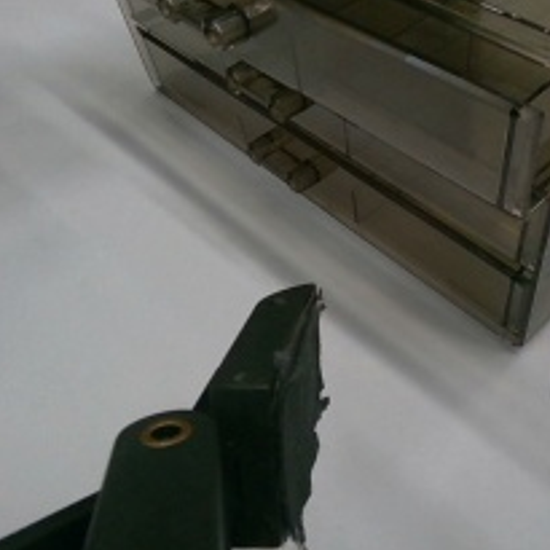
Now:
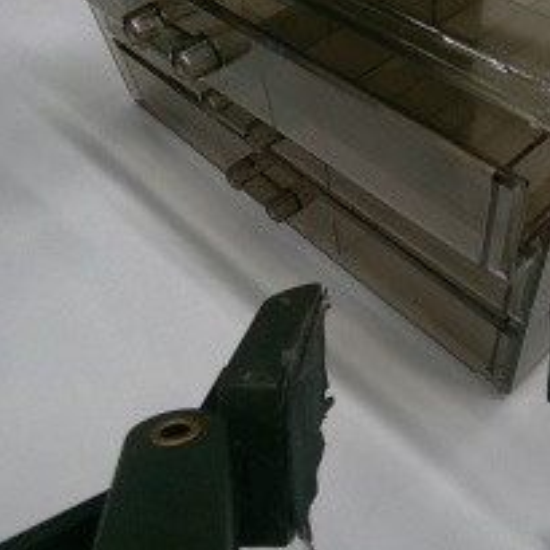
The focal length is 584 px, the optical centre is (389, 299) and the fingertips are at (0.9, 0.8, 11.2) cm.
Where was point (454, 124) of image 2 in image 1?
[475, 71]
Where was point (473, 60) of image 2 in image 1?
[493, 16]
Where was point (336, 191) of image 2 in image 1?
[357, 159]
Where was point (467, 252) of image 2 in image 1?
[484, 194]
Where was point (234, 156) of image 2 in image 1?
[255, 133]
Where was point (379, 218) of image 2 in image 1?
[398, 181]
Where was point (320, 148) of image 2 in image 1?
[345, 110]
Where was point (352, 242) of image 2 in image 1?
[370, 211]
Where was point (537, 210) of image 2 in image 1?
[548, 158]
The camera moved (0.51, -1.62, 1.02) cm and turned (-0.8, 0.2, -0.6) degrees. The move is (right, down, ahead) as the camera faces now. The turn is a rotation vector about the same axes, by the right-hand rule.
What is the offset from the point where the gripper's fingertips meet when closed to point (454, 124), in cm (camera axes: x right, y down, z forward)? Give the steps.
Same point in image 1: (475, 71)
Lens distortion: small
Corrected for the turn = (475, 71) rotated by (0.8, -0.2, 0.6) degrees = (476, 63)
Parallax in y = 63 − 124 = -61 px
Pixels from centre = 63 − 299 = -236 px
Depth = (focal length × move down − pixels from centre × move ahead) / parallax = (584 × (-1.62) − (-236) × 1.02) / (-61) = (-946.08 − (-240.72)) / (-61) = -705.36 / (-61) = 11.6 cm
Right of the camera = (x − centre x) × depth / focal length = (454 − 389) × 11.6 / 584 = 1.3 cm
Down from the camera = (y − centre y) × depth / focal length = (124 − 299) × 11.6 / 584 = -3.5 cm
Offset = (right, down, depth) − fingertips = (1.3, -3.5, 11.6) − (0.9, 0.8, 11.2) = (0.4, -4.3, 0.4) cm
Between the fingers? no
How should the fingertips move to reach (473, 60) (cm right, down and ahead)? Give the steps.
Same point in image 1: (493, 16)
Lens distortion: small
Corrected for the turn = (493, 16) rotated by (0.8, -0.2, 0.6) degrees = (495, 7)
Parallax in y = 7 − 60 = -53 px
Pixels from centre = 7 − 299 = -292 px
Depth = (focal length × move down − pixels from centre × move ahead) / parallax = (584 × (-1.62) − (-292) × 1.02) / (-53) = (-946.08 − (-297.84)) / (-53) = -648.24 / (-53) = 12.2 cm
Right of the camera = (x − centre x) × depth / focal length = (473 − 389) × 12.2 / 584 = 1.8 cm
Down from the camera = (y − centre y) × depth / focal length = (60 − 299) × 12.2 / 584 = -5.0 cm
Offset = (right, down, depth) − fingertips = (1.8, -5.0, 12.2) − (0.9, 0.8, 11.2) = (0.9, -5.8, 1.0) cm
Between the fingers? no
